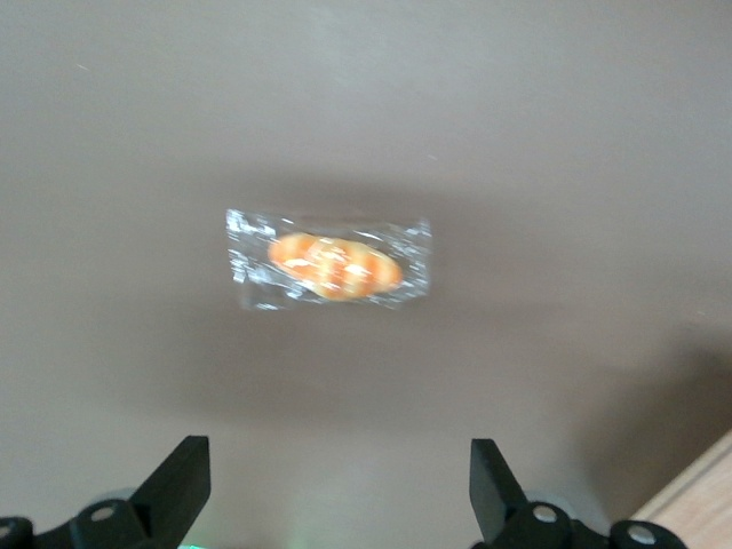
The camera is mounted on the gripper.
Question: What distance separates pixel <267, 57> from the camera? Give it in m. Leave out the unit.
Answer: 0.397

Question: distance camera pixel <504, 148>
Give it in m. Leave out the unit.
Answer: 0.428

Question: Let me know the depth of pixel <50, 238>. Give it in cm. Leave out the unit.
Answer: 45.3

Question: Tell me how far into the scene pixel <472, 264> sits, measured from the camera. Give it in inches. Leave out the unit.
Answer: 18.5

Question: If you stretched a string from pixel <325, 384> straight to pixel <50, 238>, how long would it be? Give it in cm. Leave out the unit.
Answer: 32.9

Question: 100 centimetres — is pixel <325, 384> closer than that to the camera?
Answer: Yes.

